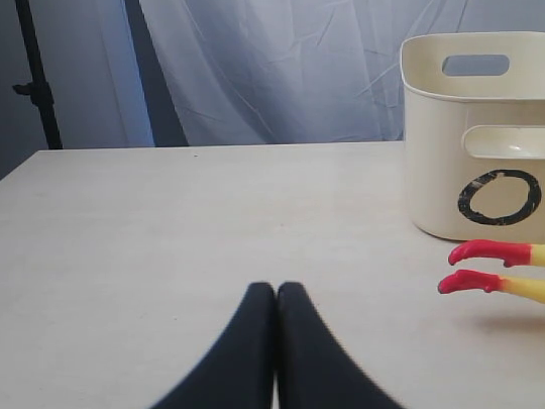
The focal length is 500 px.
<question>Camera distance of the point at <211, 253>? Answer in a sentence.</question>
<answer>Measured from the camera, the point at <211, 253> is 0.482 metres away.</answer>
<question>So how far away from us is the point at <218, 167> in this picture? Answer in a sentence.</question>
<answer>From the viewpoint of this photo, the point at <218, 167> is 0.649 metres away.</answer>
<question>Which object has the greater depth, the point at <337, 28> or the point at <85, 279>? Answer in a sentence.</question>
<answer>Of the point at <337, 28> and the point at <85, 279>, the more remote from the camera is the point at <337, 28>.</answer>
